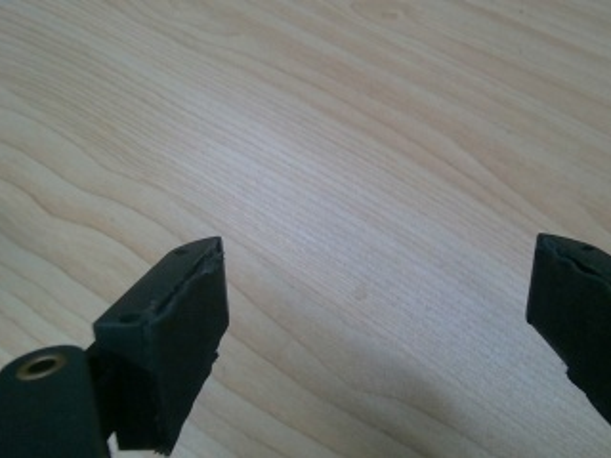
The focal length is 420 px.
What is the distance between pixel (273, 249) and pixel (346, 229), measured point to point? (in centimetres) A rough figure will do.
Best guess: 3 centimetres.
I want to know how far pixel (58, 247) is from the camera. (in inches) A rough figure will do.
Maybe 6 inches.
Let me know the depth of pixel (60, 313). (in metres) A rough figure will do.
Maybe 0.15 metres.
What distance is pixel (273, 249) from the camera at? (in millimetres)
I'd say 159 millimetres.
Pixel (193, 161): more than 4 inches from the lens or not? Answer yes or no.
yes
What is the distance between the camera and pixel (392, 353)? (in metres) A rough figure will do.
Maybe 0.14 metres.
